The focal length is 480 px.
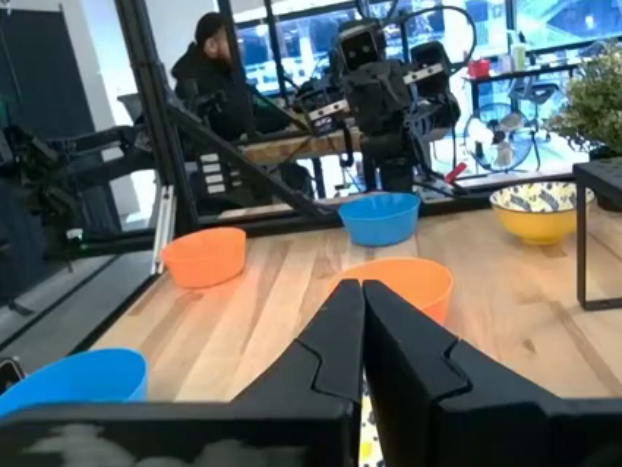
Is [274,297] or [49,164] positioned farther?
[49,164]

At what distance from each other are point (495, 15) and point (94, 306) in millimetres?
3654

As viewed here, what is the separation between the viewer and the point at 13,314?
2757 millimetres

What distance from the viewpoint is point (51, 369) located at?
1.355 ft

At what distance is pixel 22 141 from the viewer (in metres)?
0.782

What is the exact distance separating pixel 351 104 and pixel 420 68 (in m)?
0.095

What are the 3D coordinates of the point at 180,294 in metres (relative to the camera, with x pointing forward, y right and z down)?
(0.627, -0.169, 0.080)

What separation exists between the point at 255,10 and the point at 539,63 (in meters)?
2.419

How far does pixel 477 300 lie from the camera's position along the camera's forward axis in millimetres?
481

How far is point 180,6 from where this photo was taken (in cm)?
382.1

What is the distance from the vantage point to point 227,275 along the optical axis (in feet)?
2.101

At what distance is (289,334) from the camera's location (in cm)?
48.5

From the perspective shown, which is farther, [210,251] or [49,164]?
[49,164]

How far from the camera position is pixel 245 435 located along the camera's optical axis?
34 millimetres

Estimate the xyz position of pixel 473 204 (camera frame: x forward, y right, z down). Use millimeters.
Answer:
(738, 255, -46)

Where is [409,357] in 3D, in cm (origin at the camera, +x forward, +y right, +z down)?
(6.9, 1.4, 1.8)

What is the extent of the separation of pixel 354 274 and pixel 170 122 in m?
0.431

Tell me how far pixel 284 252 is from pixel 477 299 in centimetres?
31.1

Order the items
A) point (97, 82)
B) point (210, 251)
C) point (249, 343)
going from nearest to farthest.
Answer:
point (249, 343), point (210, 251), point (97, 82)

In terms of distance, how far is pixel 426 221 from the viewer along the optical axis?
72.6cm

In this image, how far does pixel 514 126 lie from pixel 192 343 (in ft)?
12.503

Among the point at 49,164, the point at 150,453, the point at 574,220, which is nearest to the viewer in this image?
the point at 150,453

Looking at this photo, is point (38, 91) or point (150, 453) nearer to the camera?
point (150, 453)
